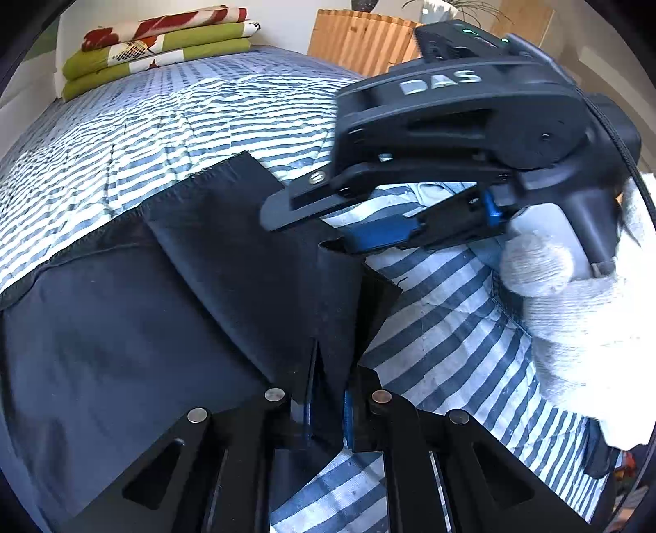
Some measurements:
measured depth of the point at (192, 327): 5 in.
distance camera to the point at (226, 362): 5 in.
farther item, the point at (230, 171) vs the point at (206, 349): The point at (230, 171).
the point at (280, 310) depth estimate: 6 in.
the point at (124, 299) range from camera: 5 in.
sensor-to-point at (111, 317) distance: 4 in.
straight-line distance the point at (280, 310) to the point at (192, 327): 2 in.
